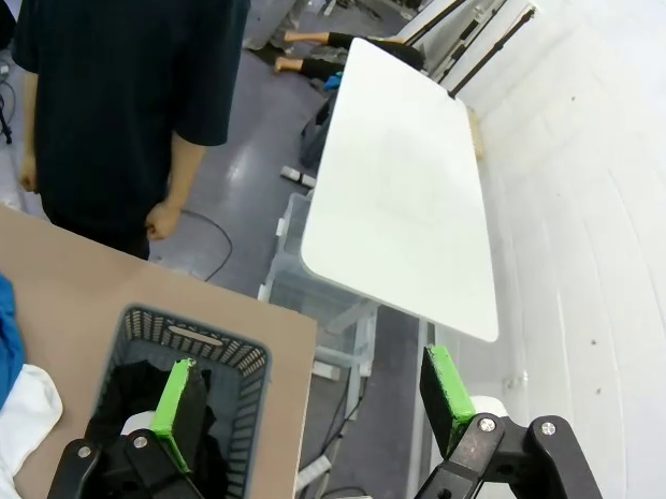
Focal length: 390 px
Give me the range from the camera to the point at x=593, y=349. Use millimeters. The depth is 1101 mm.
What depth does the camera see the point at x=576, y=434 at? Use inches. Close to 40.0 in.
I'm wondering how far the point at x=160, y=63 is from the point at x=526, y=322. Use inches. It's about 60.2 in.
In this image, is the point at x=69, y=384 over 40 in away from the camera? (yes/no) no
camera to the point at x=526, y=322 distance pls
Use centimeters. It's 144.5 cm away.
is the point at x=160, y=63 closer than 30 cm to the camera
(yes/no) no
